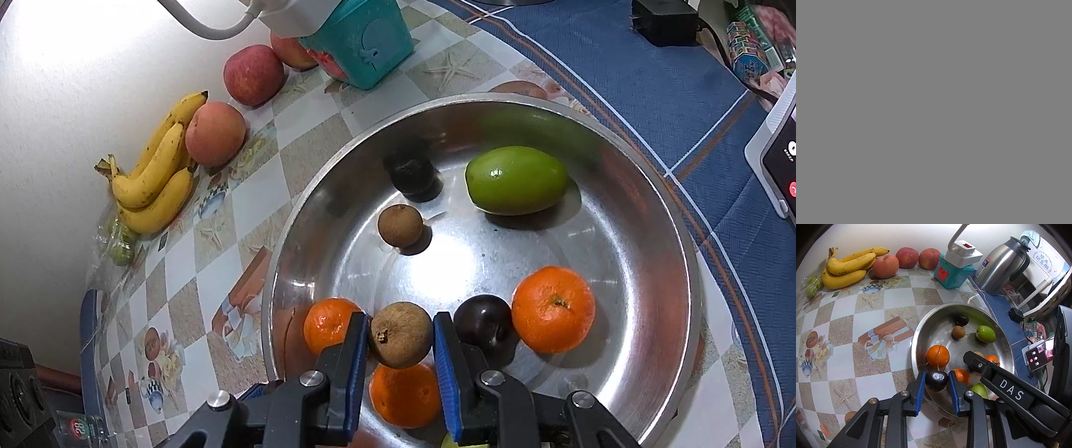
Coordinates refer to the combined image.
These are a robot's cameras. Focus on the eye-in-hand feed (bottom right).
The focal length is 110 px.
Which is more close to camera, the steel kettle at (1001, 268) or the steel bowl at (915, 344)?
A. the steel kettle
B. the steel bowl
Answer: B
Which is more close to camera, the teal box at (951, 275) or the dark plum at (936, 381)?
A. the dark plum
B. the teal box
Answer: A
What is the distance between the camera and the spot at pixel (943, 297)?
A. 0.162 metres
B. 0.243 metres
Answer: B
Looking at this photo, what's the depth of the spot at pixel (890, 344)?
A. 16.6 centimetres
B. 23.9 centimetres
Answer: A
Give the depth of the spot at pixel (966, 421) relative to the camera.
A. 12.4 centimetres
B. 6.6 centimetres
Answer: A
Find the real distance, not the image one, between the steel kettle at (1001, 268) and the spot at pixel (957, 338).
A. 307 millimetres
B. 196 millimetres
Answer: A
